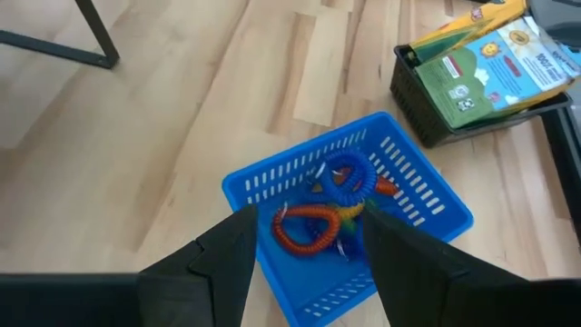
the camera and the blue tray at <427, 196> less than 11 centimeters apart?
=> No.
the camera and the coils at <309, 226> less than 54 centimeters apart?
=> Yes.
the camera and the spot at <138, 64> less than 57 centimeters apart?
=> Yes.
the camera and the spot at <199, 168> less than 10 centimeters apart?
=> No.
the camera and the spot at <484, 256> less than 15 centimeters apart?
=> No.
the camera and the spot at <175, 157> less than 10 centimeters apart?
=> No.
